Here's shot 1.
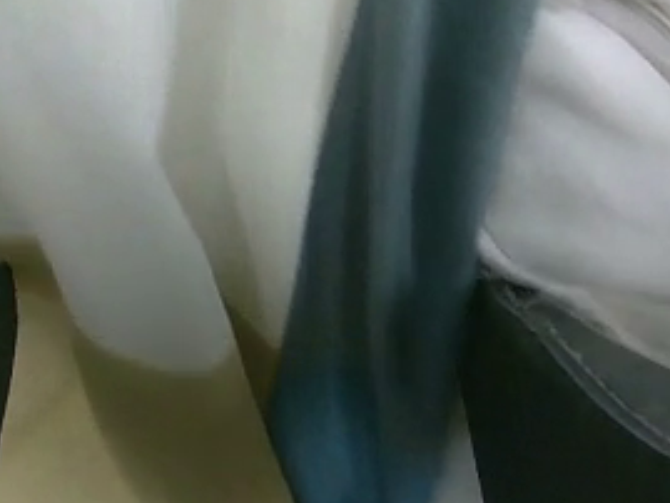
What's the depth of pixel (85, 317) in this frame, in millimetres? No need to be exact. 143
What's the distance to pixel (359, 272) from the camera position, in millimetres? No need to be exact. 138
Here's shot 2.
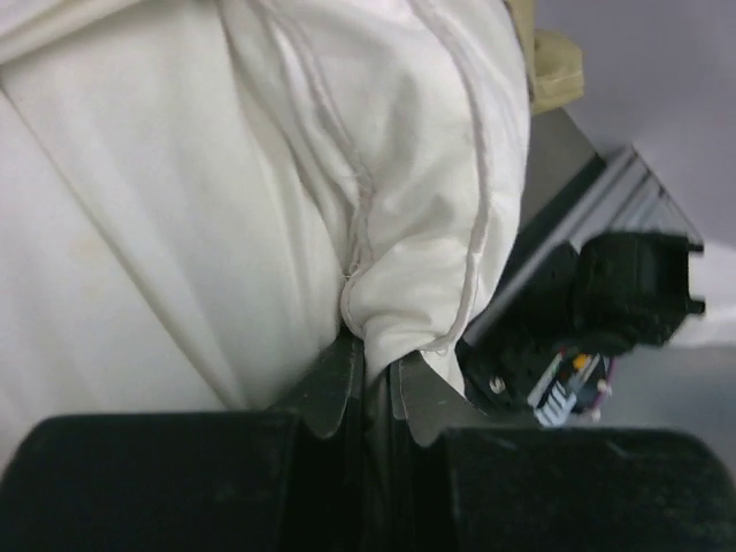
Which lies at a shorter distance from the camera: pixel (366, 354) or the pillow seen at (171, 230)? pixel (366, 354)
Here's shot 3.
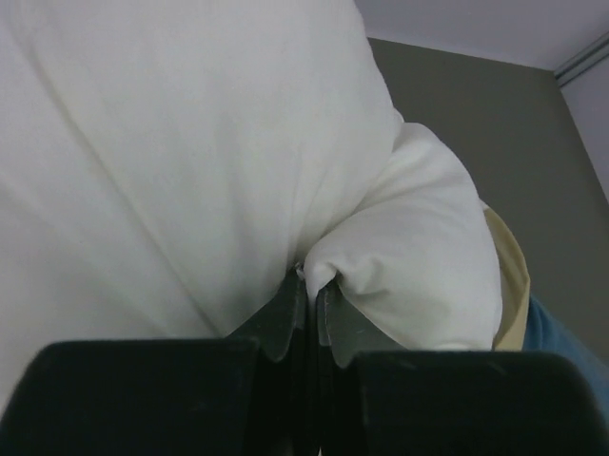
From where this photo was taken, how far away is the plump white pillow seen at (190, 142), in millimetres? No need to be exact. 156
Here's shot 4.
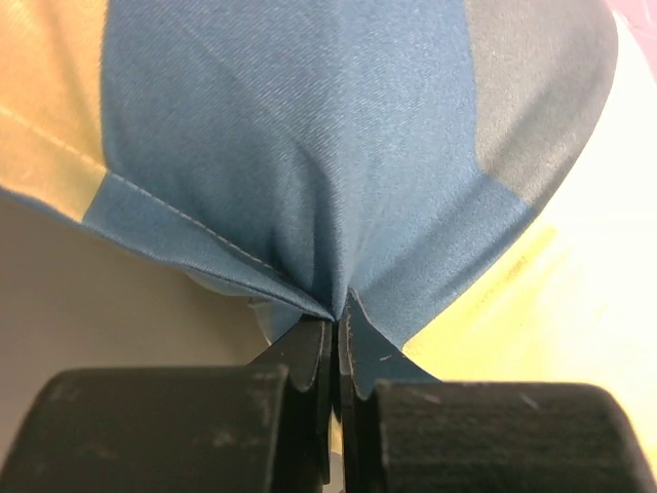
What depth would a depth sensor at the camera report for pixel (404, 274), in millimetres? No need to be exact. 174
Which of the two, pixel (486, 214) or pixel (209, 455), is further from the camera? pixel (486, 214)
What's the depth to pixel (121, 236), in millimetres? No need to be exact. 148
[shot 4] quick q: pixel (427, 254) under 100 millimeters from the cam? Nope.
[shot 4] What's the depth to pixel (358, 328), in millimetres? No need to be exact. 105
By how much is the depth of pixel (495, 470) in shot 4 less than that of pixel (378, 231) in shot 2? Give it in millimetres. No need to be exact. 96
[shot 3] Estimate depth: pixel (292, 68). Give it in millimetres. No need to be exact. 157
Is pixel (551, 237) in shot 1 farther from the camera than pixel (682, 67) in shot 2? Nope.
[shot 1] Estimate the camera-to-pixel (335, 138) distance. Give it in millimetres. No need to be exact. 126
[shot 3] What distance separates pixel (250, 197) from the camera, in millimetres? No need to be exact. 154
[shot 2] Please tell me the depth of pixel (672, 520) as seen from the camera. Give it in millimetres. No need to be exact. 29
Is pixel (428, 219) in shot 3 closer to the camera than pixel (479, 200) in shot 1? Nope.
